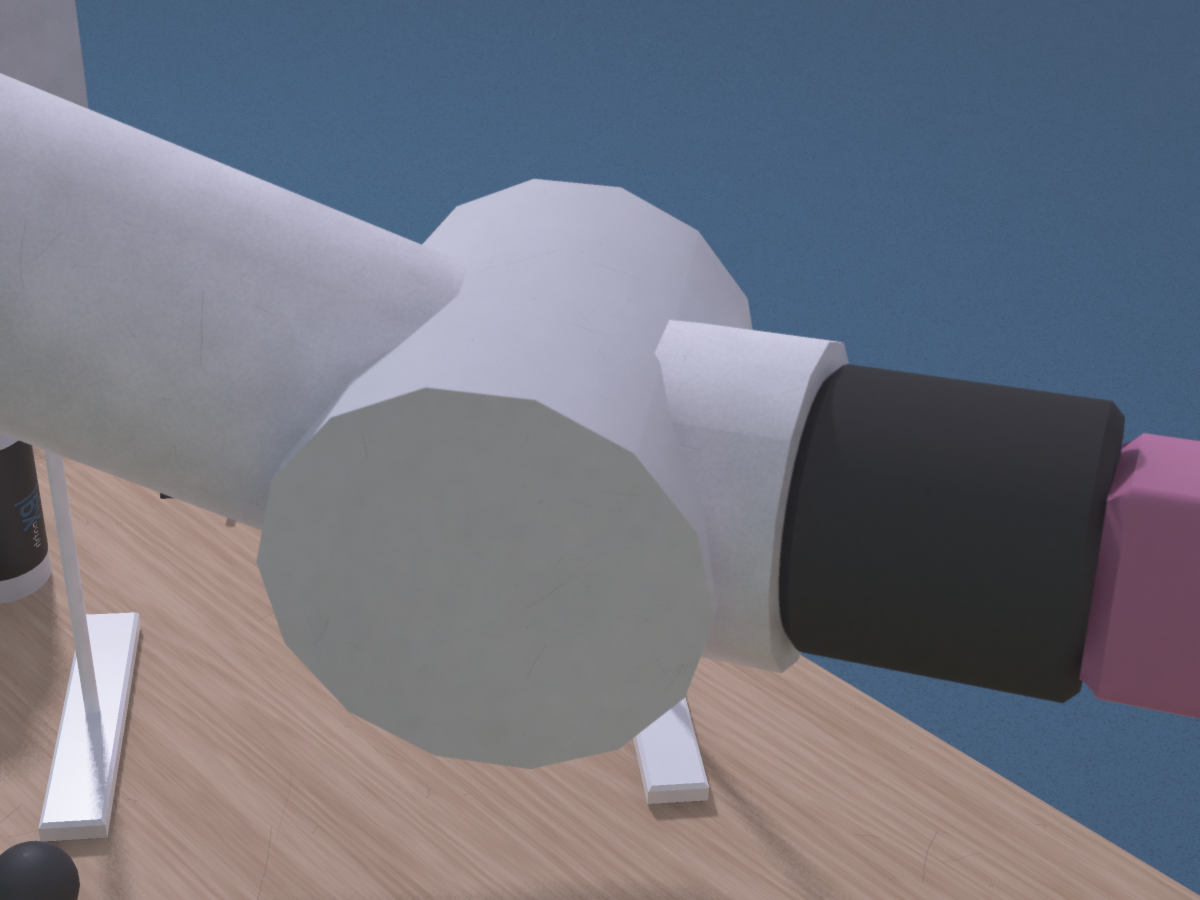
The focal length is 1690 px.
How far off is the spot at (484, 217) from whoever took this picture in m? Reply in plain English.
Its depth is about 0.42 m.
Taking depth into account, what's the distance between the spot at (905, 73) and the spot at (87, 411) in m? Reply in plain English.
Looks like 3.39 m.
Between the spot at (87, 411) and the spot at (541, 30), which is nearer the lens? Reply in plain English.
The spot at (87, 411) is nearer the lens.
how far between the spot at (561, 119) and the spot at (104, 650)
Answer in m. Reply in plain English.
I get 2.51 m.
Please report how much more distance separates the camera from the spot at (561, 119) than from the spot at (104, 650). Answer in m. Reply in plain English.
Roughly 2.39 m.
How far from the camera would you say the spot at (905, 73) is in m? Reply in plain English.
The spot at (905, 73) sits about 3.58 m away.
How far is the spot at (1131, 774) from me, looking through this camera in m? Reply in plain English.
About 1.77 m from the camera.
